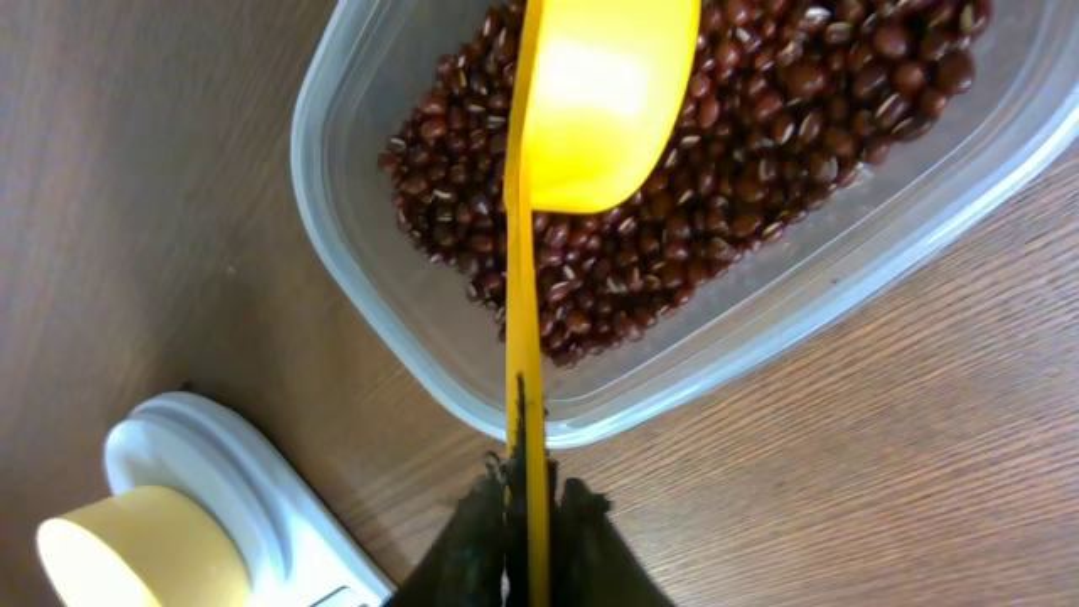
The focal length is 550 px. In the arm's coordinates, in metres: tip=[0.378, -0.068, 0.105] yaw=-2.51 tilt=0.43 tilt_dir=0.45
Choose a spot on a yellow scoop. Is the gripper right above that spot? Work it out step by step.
Yellow scoop: at (604, 61)
Spot straight below the gripper: (606, 395)
Error right in the picture ≈ -0.006 m
Error up in the picture ≈ 0.073 m
Picture right, in the arm's axes = (cos(yaw), sin(yaw)) = (cos(-2.51), sin(-2.51)) = (-0.807, -0.590)
Picture up, in the arm's axes = (-sin(yaw), cos(yaw)) = (0.590, -0.807)
Move = error right · picture right + error up · picture up = -0.006 · (-0.807, -0.590) + 0.073 · (0.590, -0.807) = (0.048, -0.055) m
New position = tip + move = (0.378, -0.068) + (0.048, -0.055) = (0.426, -0.123) m
Distance to move = √(0.048² + (-0.055)²) = 0.073 m
Lined up (within 0.02 m)? 0.073 ≥ 0.02, so no
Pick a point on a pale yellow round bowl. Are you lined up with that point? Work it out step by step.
Pale yellow round bowl: at (137, 550)
Spot straight below the gripper: (606, 395)
Error right in the picture ≈ -0.230 m
Error up in the picture ≈ -0.140 m
Picture right, in the arm's axes = (cos(yaw), sin(yaw)) = (cos(-2.51), sin(-2.51)) = (-0.807, -0.590)
Picture up, in the arm's axes = (-sin(yaw), cos(yaw)) = (0.590, -0.807)
Move = error right · picture right + error up · picture up = -0.230 · (-0.807, -0.590) + (-0.140) · (0.590, -0.807) = (0.103, 0.249) m
New position = tip + move = (0.378, -0.068) + (0.103, 0.249) = (0.481, 0.181) m
Distance to move = √(0.103² + 0.249²) = 0.269 m
Lined up (within 0.02 m)? 0.269 ≥ 0.02, so no
